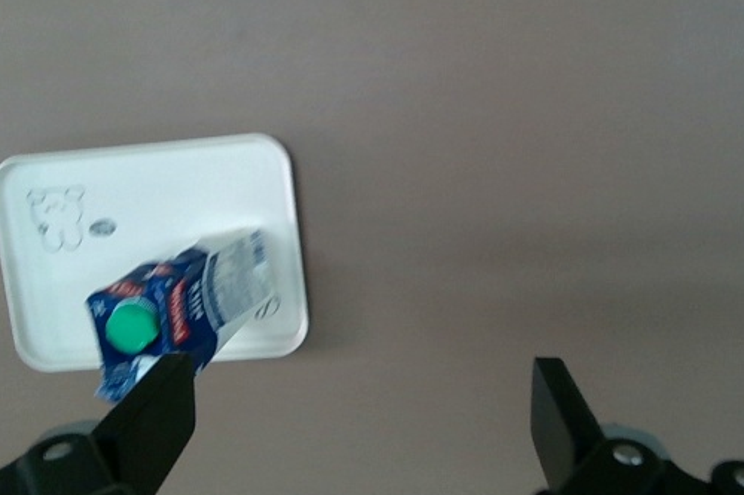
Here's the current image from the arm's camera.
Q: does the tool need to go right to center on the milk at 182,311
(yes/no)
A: No
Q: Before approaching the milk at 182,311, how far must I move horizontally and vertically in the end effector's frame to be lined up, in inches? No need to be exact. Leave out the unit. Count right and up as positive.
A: [-6, -3]
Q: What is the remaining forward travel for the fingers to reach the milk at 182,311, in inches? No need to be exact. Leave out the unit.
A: 9
